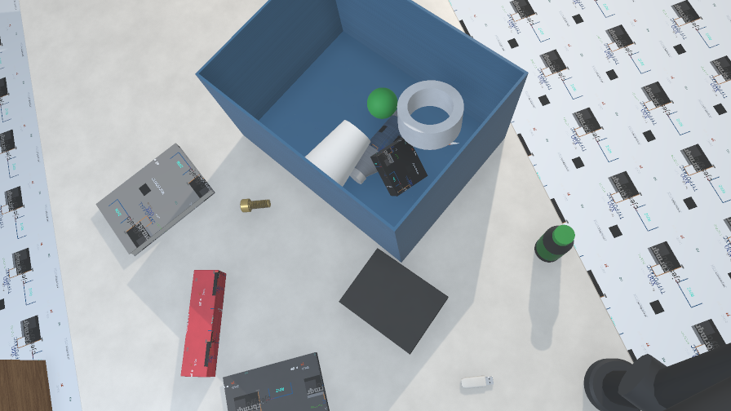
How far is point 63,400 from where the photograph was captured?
178.5 centimetres

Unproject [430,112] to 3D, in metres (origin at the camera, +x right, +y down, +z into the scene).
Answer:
(0.123, -0.177, 0.952)

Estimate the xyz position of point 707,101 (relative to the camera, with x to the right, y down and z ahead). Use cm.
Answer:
(126.2, -38.4, 185.2)

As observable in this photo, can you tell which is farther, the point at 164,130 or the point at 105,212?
the point at 164,130

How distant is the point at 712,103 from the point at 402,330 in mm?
1696

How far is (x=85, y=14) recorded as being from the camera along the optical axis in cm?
112.0

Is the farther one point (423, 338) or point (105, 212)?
point (105, 212)

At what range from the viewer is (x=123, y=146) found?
1008 millimetres

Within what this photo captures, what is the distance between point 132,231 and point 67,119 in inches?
12.40

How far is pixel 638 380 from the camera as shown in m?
0.606

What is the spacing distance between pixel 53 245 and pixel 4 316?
308mm

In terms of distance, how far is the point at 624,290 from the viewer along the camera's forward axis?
66.45 inches

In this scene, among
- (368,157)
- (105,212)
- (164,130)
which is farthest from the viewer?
(164,130)

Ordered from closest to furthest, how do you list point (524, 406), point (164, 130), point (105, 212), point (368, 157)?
point (524, 406) < point (368, 157) < point (105, 212) < point (164, 130)

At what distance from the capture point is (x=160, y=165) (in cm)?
96.3

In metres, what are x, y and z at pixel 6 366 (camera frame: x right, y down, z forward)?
(-1.180, 0.529, 1.649)

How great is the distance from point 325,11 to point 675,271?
4.809 feet

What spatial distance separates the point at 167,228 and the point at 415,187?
469mm

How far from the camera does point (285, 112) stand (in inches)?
38.85

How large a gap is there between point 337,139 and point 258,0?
17.54 inches

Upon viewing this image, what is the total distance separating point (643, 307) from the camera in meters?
1.666

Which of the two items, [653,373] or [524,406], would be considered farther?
[524,406]

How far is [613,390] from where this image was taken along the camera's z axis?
70.6 centimetres
